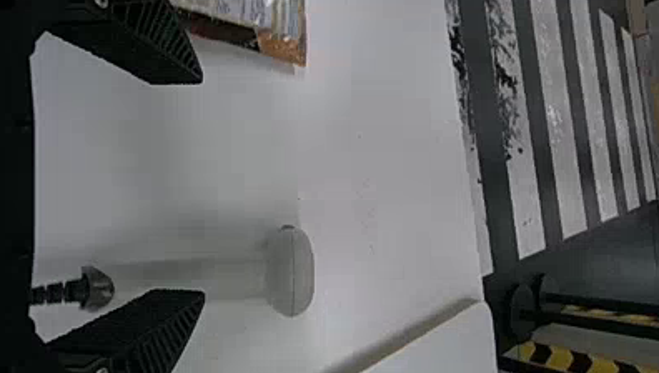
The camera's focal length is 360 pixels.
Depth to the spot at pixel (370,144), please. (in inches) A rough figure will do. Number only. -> 16
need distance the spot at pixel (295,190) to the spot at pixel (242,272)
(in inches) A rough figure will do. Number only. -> 4
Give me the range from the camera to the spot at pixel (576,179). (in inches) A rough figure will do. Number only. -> 115
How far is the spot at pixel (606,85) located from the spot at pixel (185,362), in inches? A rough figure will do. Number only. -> 188
